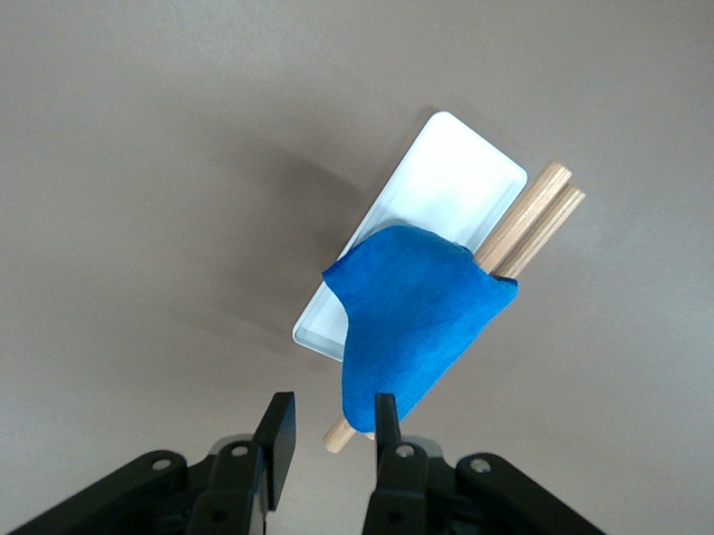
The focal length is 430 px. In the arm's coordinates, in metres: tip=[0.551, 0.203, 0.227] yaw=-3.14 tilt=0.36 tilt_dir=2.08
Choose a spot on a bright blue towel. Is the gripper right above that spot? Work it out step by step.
Bright blue towel: pixel (418, 317)
Spot straight below the gripper: (299, 244)
Gap right in the picture ~ 0.068 m
Gap up in the picture ~ -0.012 m
Picture right, in the arm's axes = (cos(yaw), sin(yaw)) = (cos(-3.14), sin(-3.14)) = (-1.000, -0.002)
Picture up, in the arm's axes = (-sin(yaw), cos(yaw)) = (0.002, -1.000)
Move = gap right * picture right + gap up * picture up = 0.068 * (-1.000, -0.002) + (-0.012) * (0.002, -1.000) = (-0.068, 0.012) m
New position = tip + move = (0.551, 0.203) + (-0.068, 0.012) = (0.483, 0.215) m
Length of the move = sqrt((-0.068)**2 + 0.012**2) = 0.069 m
Lined up (within 0.02 m)? 0.069 >= 0.02, so no
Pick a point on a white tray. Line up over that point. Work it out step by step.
White tray: pixel (457, 180)
Spot straight below the gripper: (299, 244)
Gap right in the picture ~ 0.138 m
Gap up in the picture ~ 0.049 m
Picture right, in the arm's axes = (cos(yaw), sin(yaw)) = (cos(-3.14), sin(-3.14)) = (-1.000, -0.002)
Picture up, in the arm's axes = (-sin(yaw), cos(yaw)) = (0.002, -1.000)
Move = gap right * picture right + gap up * picture up = 0.138 * (-1.000, -0.002) + 0.049 * (0.002, -1.000) = (-0.138, -0.049) m
New position = tip + move = (0.551, 0.203) + (-0.138, -0.049) = (0.413, 0.154) m
Length of the move = sqrt((-0.138)**2 + (-0.049)**2) = 0.146 m
Lined up before moving (within 0.02 m)? 0.146 >= 0.02, so no
